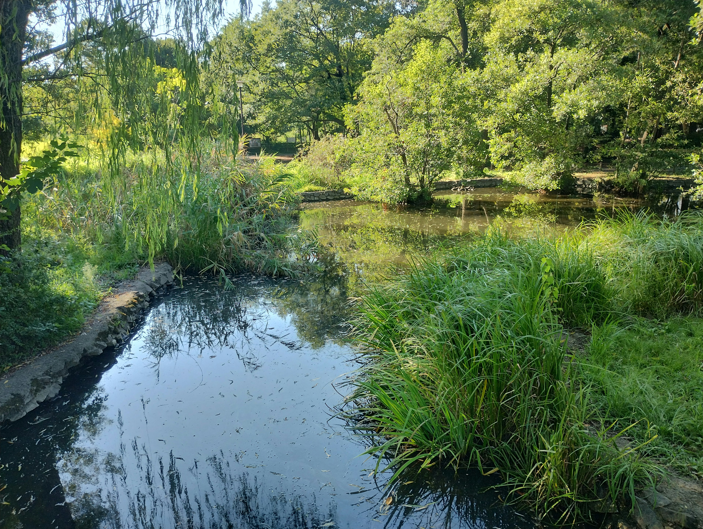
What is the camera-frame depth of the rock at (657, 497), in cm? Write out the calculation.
Edges: (643, 489), (665, 505)
Physical size across the line of sight ≈ 13.4 cm
Size in the image = √((665 - 643)² + (505 - 489)²) = 27 px
Focal length ≈ 470 px
Distance from the camera = focal length × physical size / size in the image = 470 × 13.4 / 27 = 233.3 cm
